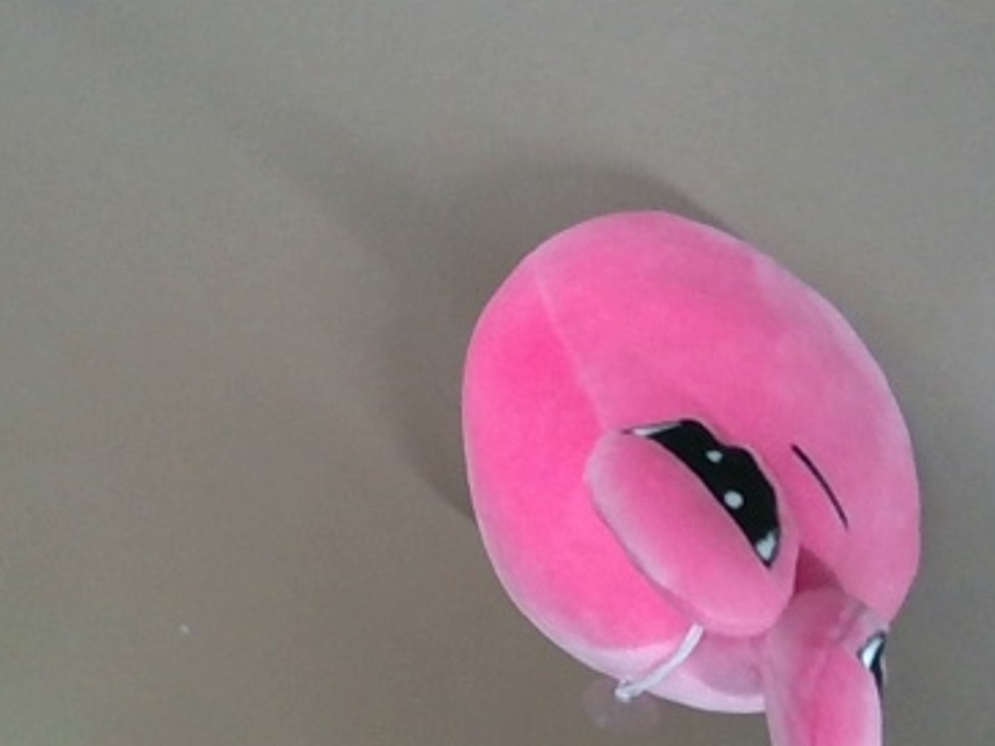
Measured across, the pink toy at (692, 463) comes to 18 cm.
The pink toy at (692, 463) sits 26 cm from the camera.
